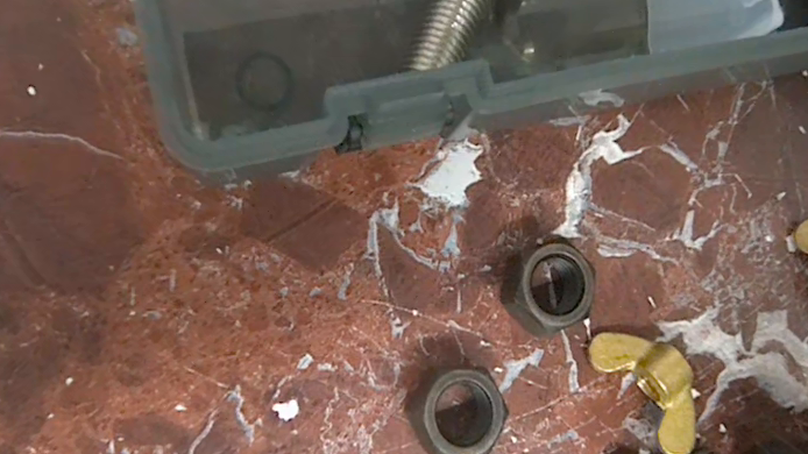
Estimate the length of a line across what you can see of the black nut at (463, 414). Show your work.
Physical size ≈ 2.6 cm
Edge pixels: (411, 414), (507, 414)
Size in the image = 507 − 411 = 96 px
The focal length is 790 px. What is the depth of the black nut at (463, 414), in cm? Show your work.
Depth = focal length × physical size / size in the image = 790 × 2.6 / 96 = 21.4 cm
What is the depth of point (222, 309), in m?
0.21
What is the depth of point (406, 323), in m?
0.22
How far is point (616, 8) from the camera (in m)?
0.25
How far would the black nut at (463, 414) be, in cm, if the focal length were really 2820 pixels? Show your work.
Depth = focal length × physical size / size in the image = 2820 × 2.6 / 96 = 76.4 cm
